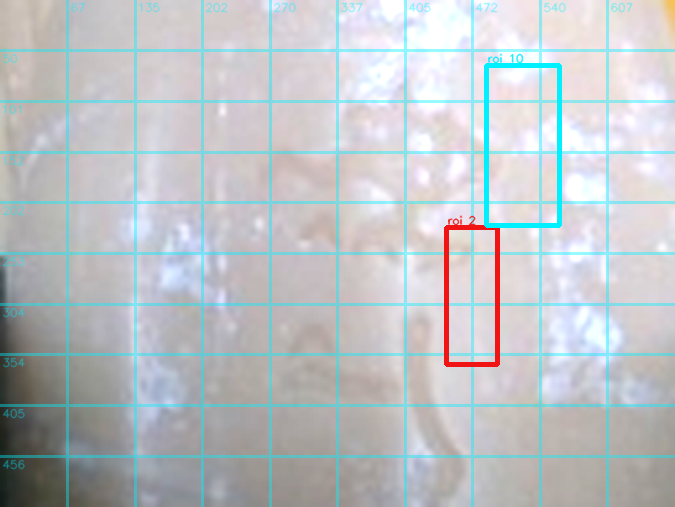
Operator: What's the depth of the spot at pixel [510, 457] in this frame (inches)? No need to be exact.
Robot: 3 in
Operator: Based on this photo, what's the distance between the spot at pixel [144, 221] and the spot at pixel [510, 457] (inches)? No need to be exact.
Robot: 1 in
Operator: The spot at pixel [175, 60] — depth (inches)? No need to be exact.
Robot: 3 in
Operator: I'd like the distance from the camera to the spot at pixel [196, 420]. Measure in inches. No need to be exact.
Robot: 3 in
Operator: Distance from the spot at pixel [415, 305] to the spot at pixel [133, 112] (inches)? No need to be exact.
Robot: 1 in
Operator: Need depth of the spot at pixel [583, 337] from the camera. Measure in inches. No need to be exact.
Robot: 3 in
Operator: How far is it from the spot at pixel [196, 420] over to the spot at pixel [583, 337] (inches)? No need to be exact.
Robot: 1 in
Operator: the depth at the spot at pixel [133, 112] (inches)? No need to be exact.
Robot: 3 in
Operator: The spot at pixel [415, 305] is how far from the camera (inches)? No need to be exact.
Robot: 3 in
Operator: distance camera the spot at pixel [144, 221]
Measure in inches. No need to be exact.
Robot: 3 in
